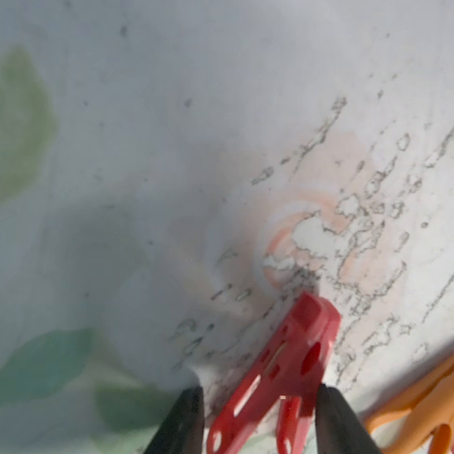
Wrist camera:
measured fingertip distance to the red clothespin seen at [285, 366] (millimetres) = 13
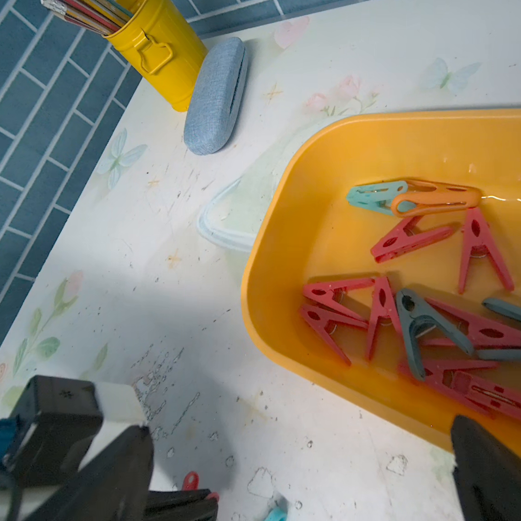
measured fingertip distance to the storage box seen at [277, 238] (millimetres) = 151
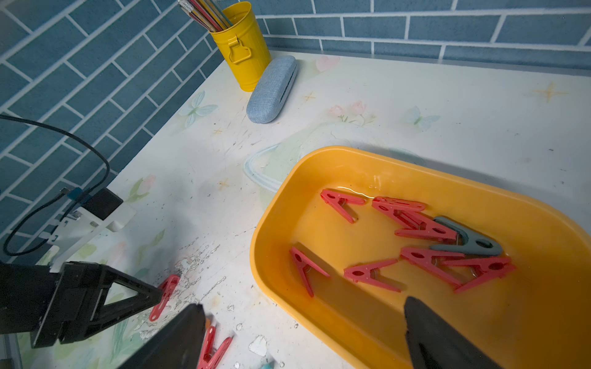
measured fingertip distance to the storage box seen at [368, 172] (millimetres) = 183
